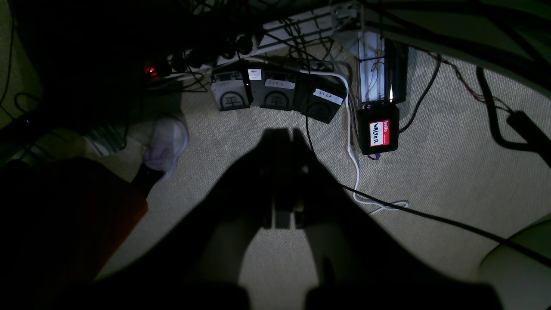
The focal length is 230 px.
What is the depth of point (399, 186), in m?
0.862
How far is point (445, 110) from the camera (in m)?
0.720
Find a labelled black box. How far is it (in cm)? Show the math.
Position in the image: (379, 131)
Endpoints: (377, 106), (382, 152)
Size in the image = √((382 − 377)² + (152 − 106)²) = 46 px
Actual size ≈ 13.4 cm
Distance = focal length × actual size / size in the image = 230 × 13.4 / 46 = 67.0 cm
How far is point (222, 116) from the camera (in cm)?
75.0
